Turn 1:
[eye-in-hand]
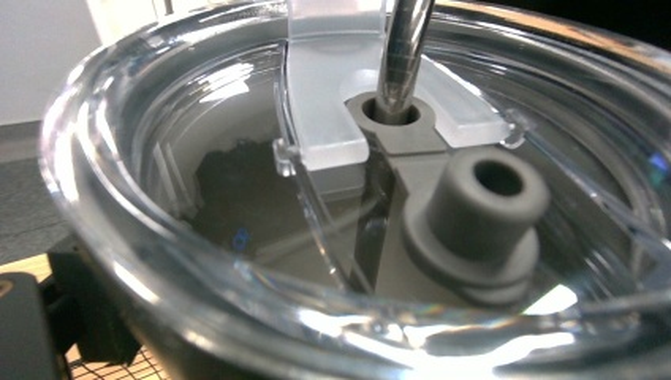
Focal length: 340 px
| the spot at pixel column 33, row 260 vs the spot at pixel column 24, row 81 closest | The spot at pixel column 33, row 260. |
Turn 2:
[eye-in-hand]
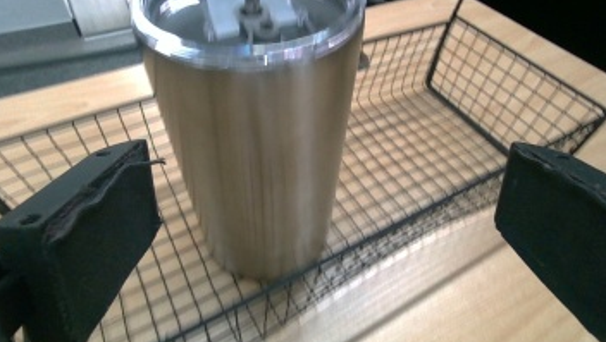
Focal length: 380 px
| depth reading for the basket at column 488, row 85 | 0.39 m. |
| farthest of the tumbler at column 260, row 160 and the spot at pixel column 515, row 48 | The spot at pixel column 515, row 48. |
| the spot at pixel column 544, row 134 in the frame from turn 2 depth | 0.35 m. |
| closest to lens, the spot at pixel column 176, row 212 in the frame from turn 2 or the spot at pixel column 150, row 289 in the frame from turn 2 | The spot at pixel column 150, row 289 in the frame from turn 2. |
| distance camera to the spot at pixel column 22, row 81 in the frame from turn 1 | 1.28 m. |
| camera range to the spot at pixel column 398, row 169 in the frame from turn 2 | 0.31 m. |
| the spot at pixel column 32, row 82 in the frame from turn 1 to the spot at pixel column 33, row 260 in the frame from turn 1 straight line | 1.39 m. |
